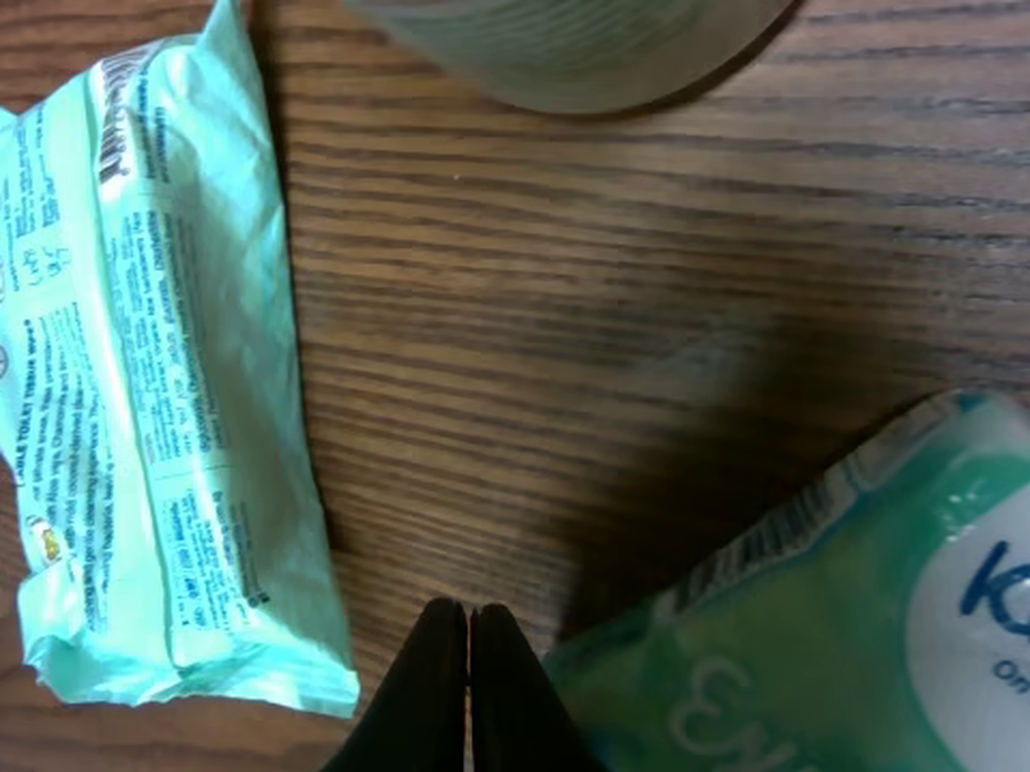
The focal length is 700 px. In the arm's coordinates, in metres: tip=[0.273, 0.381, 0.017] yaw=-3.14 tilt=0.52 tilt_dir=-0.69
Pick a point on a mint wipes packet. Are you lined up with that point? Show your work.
Mint wipes packet: pixel (149, 367)
Going straight down, the gripper lands at: (536, 573)
Offset right in the image ≈ -0.060 m
Offset up in the image ≈ 0.035 m
Image right, in the arm's axes = (cos(yaw), sin(yaw)) = (cos(-3.14), sin(-3.14)) = (-1.000, -0.002)
Image up, in the arm's axes = (-sin(yaw), cos(yaw)) = (0.002, -1.000)
Move = offset right × image right + offset up × image up = -0.060 × (-1.000, -0.002) + 0.035 × (0.002, -1.000) = (0.060, -0.035) m
Goal = tip + move = (0.273, 0.381) + (0.060, -0.035) = (0.333, 0.346) m
Length of the move = √(0.060² + (-0.035)²) = 0.069 m
Lined up (within 0.02 m)? 0.069 ≥ 0.02, so no
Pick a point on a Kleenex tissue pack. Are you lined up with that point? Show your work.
Kleenex tissue pack: pixel (867, 601)
Going straight down, the gripper lands at: (536, 573)
Offset right in the image ≈ 0.047 m
Offset up in the image ≈ 0.012 m (measured in the arm's xy plane; from this camera angle, the point appears below the landing spot)
Image right, in the arm's axes = (cos(yaw), sin(yaw)) = (cos(-3.14), sin(-3.14)) = (-1.000, -0.002)
Image up, in the arm's axes = (-sin(yaw), cos(yaw)) = (0.002, -1.000)
Move = offset right × image right + offset up × image up = 0.047 × (-1.000, -0.002) + 0.012 × (0.002, -1.000) = (-0.047, -0.012) m
Goal = tip + move = (0.273, 0.381) + (-0.047, -0.012) = (0.226, 0.369) m
Length of the move = √((-0.047)² + (-0.012)²) = 0.049 m
Lined up (within 0.02 m)? 0.049 ≥ 0.02, so no
